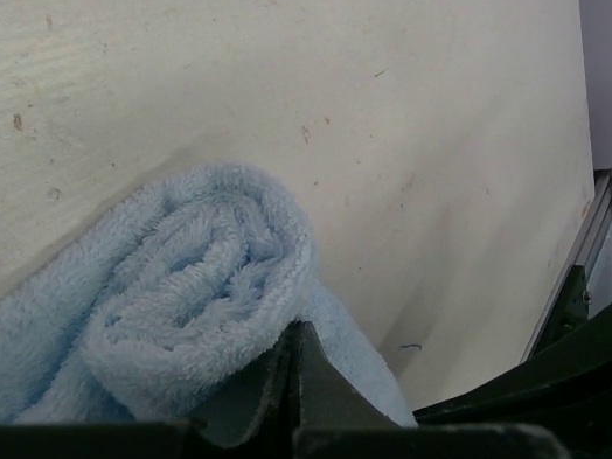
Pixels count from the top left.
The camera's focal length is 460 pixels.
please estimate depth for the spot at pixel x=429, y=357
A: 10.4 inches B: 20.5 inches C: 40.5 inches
A

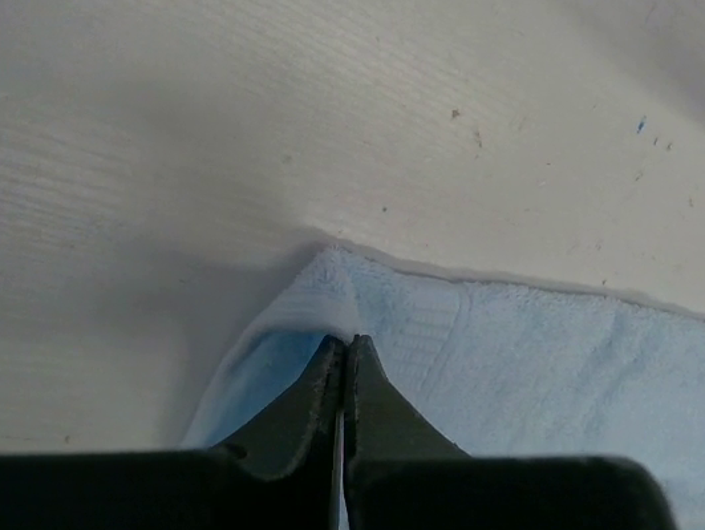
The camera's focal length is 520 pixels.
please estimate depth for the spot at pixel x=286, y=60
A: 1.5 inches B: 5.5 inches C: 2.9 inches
B

